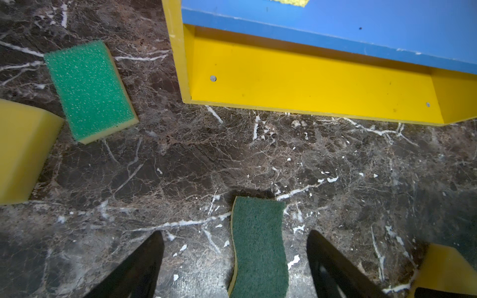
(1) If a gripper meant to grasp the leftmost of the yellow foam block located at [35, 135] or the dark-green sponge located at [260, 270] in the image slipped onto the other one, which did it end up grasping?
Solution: the dark-green sponge
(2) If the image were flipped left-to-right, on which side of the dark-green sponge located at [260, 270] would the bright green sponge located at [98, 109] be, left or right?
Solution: right
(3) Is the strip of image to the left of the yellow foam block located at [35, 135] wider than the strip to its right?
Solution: no
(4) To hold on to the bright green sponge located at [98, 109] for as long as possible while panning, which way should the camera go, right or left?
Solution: left
